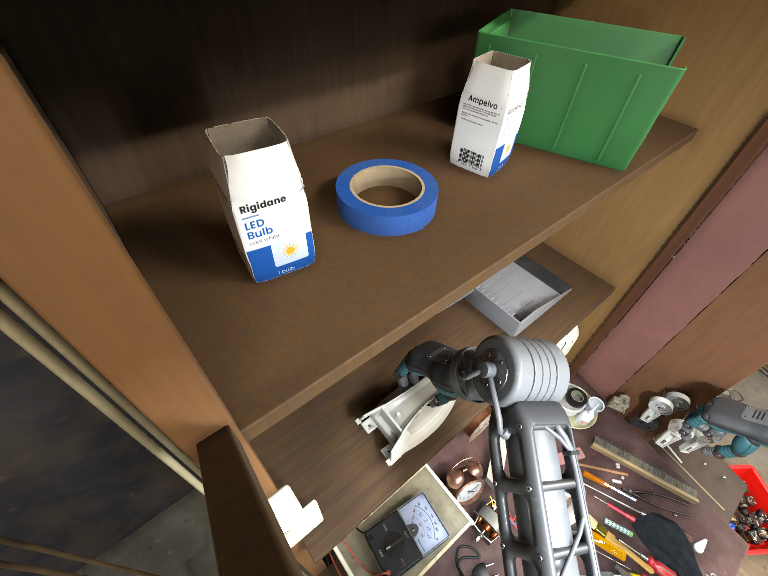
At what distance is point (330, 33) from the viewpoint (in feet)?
1.493

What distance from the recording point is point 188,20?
360 mm

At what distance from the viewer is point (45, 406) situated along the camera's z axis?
2.352ft

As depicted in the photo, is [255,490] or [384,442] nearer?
[255,490]

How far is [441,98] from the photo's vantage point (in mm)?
636

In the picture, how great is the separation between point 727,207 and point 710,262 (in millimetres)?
102

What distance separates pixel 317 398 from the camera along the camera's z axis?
62.8 centimetres

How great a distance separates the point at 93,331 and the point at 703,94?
0.814 meters

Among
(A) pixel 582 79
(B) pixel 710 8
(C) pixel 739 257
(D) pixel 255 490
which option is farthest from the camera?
(C) pixel 739 257

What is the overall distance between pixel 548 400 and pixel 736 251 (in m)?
0.532

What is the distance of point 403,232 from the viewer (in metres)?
0.391

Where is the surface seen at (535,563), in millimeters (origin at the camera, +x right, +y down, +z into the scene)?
(123, 224, 306)

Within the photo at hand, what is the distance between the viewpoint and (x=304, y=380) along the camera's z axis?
0.910ft

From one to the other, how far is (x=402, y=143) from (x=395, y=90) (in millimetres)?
107

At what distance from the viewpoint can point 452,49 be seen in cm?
59.4

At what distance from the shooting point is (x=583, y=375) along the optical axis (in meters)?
1.033

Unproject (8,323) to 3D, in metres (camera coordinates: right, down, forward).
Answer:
(-0.131, 0.012, 0.131)

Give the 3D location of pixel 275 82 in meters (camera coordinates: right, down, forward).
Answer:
(-0.129, -0.245, 0.448)

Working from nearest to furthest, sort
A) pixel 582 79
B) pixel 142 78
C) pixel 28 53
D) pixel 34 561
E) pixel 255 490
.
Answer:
1. pixel 255 490
2. pixel 28 53
3. pixel 142 78
4. pixel 582 79
5. pixel 34 561

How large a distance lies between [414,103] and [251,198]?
0.432 m

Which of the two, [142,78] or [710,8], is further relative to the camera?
[710,8]

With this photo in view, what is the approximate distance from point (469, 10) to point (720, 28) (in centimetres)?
35.7

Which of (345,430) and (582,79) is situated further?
(345,430)
